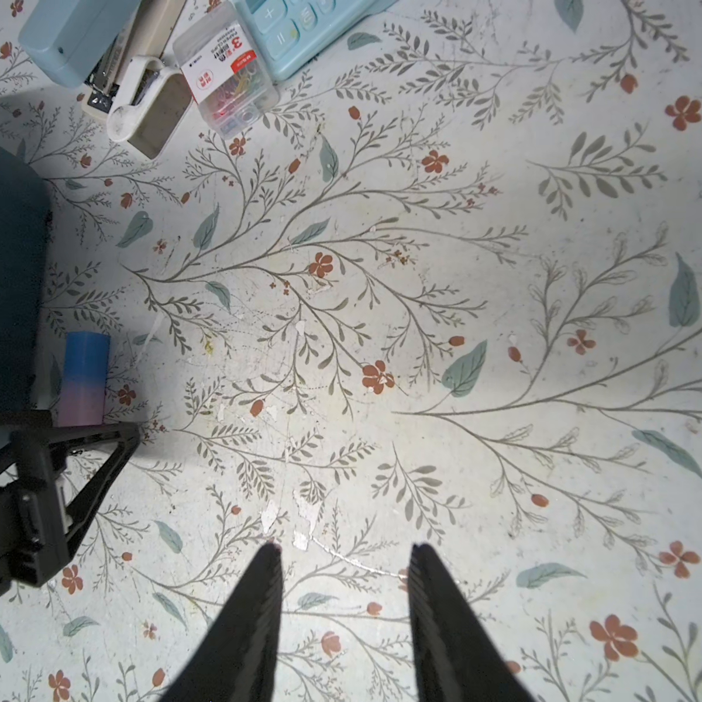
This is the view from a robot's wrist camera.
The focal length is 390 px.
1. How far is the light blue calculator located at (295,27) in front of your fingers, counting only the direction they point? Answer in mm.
Estimated 253 mm.
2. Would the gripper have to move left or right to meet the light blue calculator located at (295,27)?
From what I can see, left.
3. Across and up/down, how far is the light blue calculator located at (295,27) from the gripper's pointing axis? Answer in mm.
Move 38 mm left and 145 mm up.
